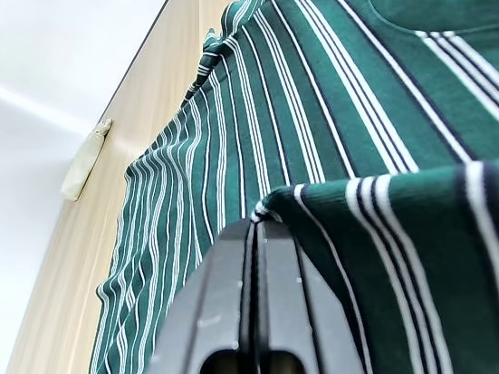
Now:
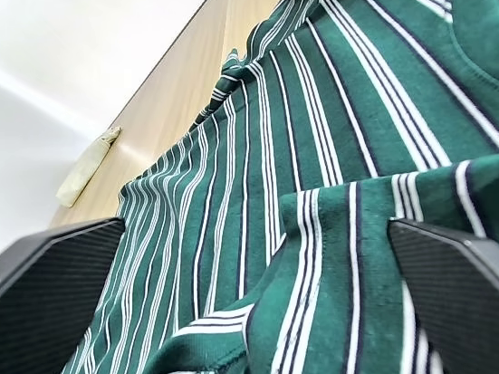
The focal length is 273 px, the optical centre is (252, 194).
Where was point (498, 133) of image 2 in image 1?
[395, 61]
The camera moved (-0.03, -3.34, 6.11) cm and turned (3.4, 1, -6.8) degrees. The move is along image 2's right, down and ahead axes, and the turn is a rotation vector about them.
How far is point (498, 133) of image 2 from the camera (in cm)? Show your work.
Same point in image 1: (395, 61)
Lens distortion: small
Corrected for the turn = (395, 61) rotated by (-3.4, -1, 6.8) degrees = (399, 98)
Parallax in x = 399 - 498 = -99 px
Pixels from centre = 399 - 252 = 147 px
Depth = (focal length * move right - pixels from centre * move ahead) / parallax = (273 * (-0.03) - 147 * 6.11) / (-99) = (-8.19 - 898.17) / (-99) = -906.36 / (-99) = 9.2 cm
